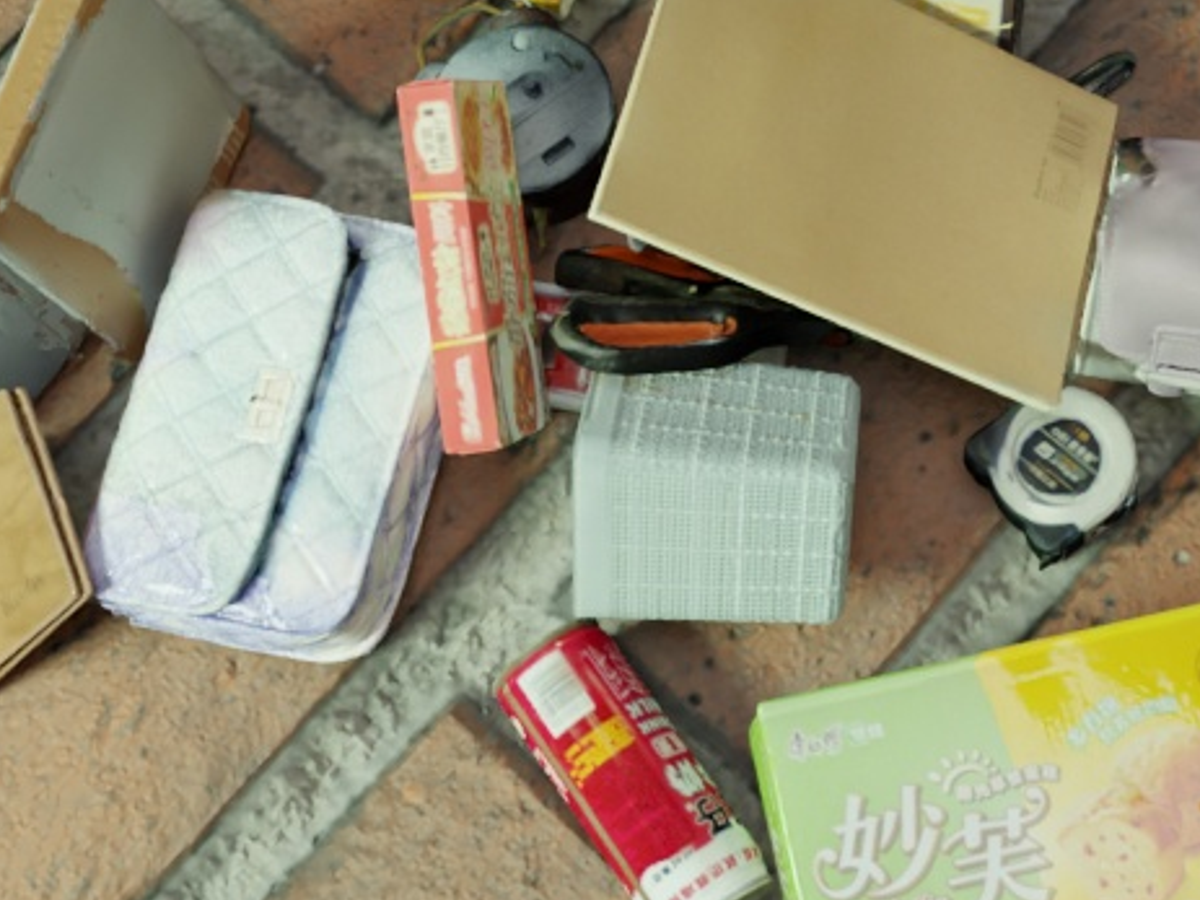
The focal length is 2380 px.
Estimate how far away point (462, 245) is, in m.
0.99
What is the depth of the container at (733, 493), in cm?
98.2
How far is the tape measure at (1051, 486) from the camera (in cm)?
101.7
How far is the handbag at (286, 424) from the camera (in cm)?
102.1
